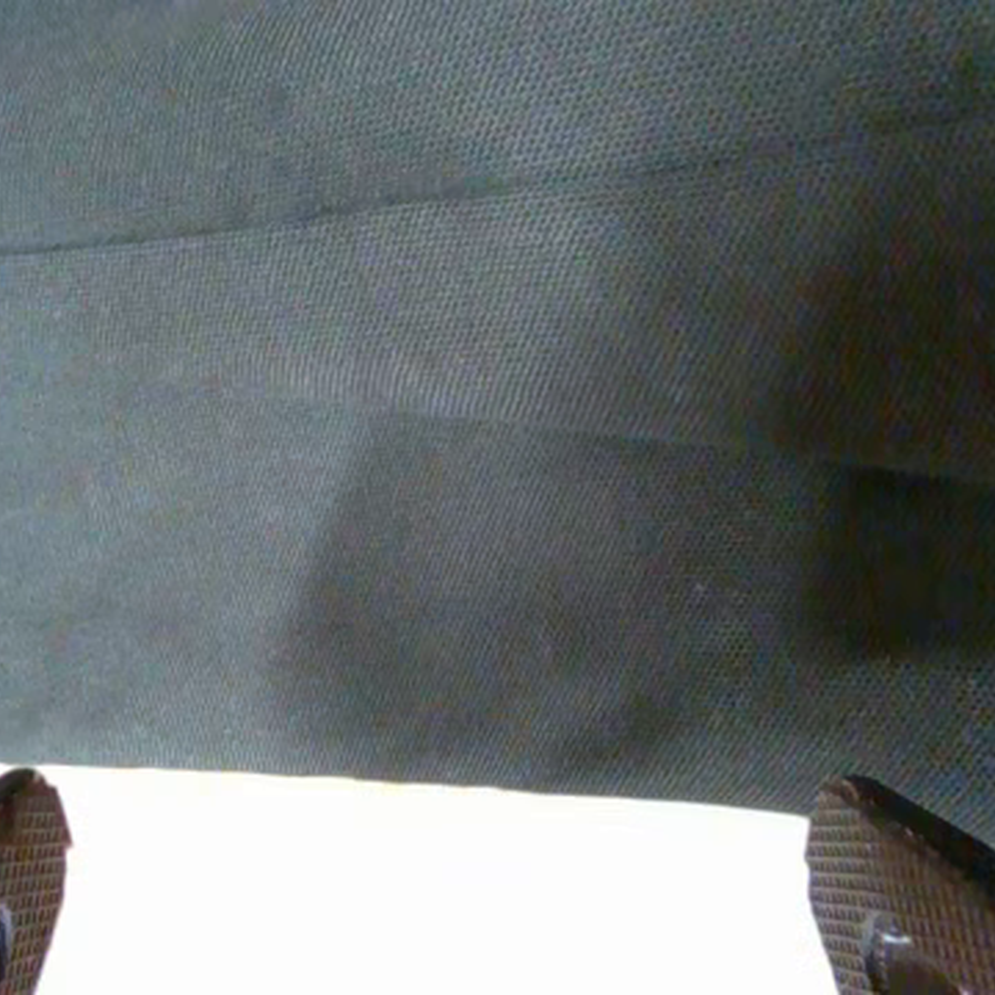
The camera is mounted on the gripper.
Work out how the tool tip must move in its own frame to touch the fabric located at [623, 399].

right by 2.6 centimetres / up by 3.2 centimetres / forward by 4.6 centimetres

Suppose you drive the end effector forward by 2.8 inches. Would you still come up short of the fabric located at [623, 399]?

no

